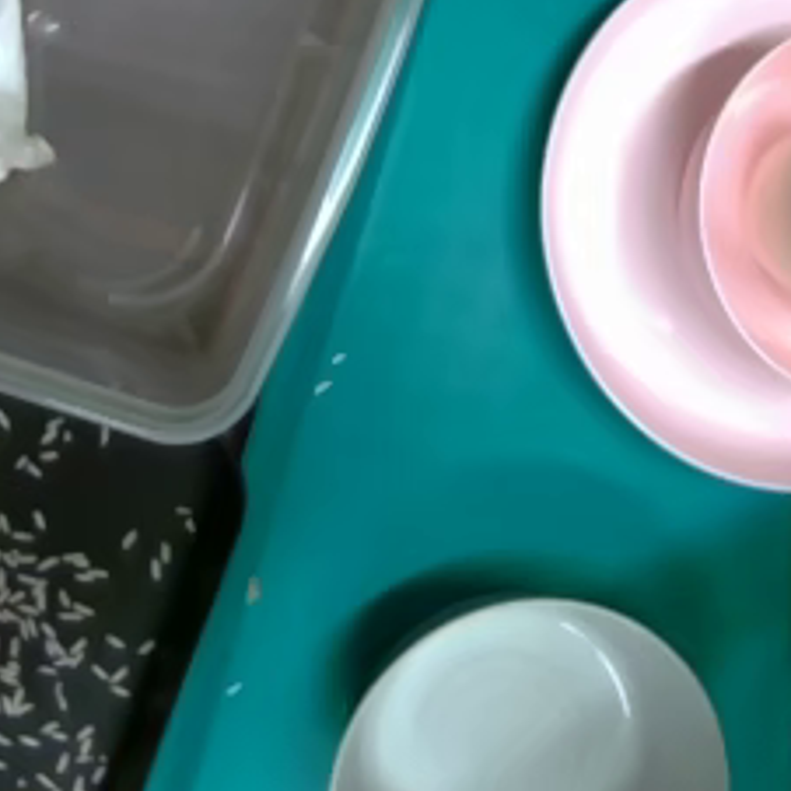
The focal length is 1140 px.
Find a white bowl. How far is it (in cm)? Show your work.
Pixel: (533, 740)
Edges: (351, 728), (715, 728)
Apparent size = 715 - 351 = 364 px
Physical size ~ 11.5 cm
Distance from the camera = focal length * physical size / apparent size = 1140 * 11.5 / 364 = 36.0 cm
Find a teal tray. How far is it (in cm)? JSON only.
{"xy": [456, 477], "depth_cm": 37.5}
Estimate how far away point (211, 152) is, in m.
0.36
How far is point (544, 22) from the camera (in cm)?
38.3
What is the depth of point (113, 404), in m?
0.26
